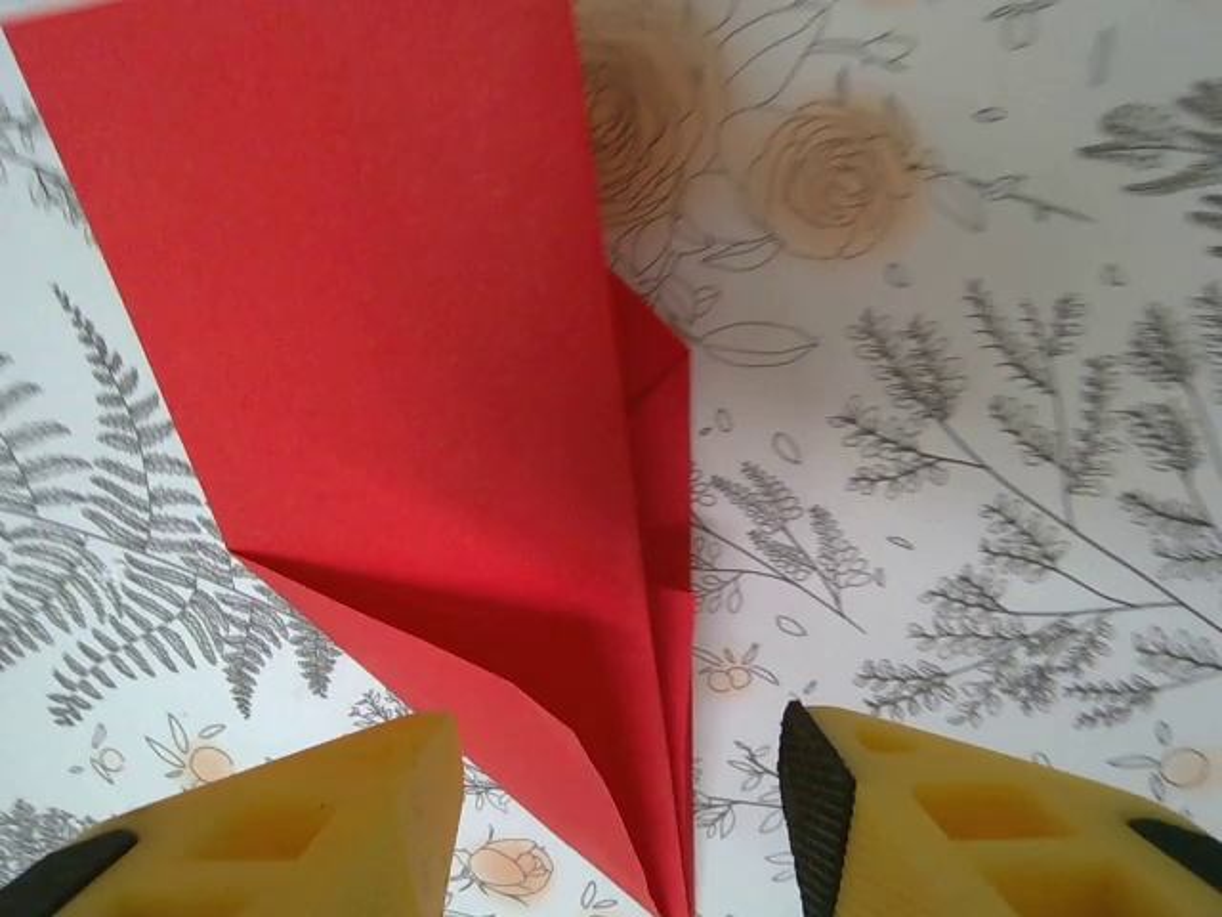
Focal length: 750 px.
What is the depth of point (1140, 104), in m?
0.124
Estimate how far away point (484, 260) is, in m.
0.126
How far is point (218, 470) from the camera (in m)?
0.150
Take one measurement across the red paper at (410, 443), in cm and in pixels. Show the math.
Physical span ≈ 10.0 cm
Edges: (222, 525), (665, 332)
Apparent span = √((665 - 222)² + (525 - 332)²) = 483 px
